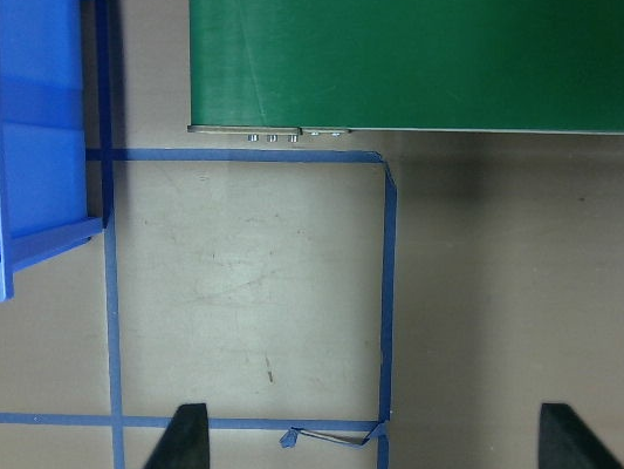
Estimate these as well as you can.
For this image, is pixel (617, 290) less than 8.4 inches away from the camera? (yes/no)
No.
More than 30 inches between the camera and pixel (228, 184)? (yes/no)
No.
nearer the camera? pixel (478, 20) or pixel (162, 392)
Pixel (478, 20) is closer.
